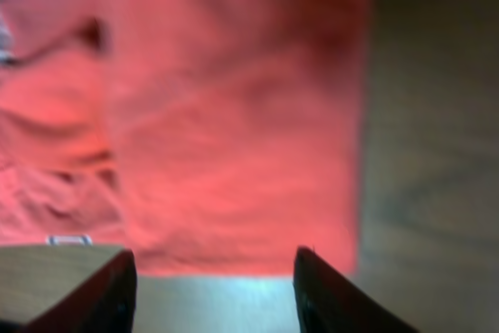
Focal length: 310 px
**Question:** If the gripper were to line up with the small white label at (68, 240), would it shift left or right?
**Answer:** Left.

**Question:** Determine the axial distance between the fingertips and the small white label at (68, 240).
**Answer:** ~12.9 centimetres.

